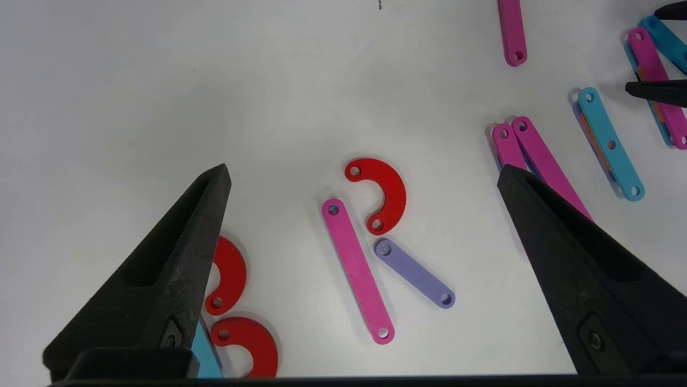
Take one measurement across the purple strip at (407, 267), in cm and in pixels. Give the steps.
Actual span ≈ 9.1 cm
Endpoints: (376, 242), (452, 304)
Span in pixels = √((452 - 376)² + (304 - 242)²) = 98 px
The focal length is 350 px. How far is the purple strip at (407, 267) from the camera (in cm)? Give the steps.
Depth = focal length × actual span / span in pixels = 350 × 9.1 / 98 = 32.5 cm
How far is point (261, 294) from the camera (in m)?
0.294
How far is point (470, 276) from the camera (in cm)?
31.7
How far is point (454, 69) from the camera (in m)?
0.325
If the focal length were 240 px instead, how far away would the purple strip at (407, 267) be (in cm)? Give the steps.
Depth = focal length × actual span / span in pixels = 240 × 9.1 / 98 = 22.3 cm
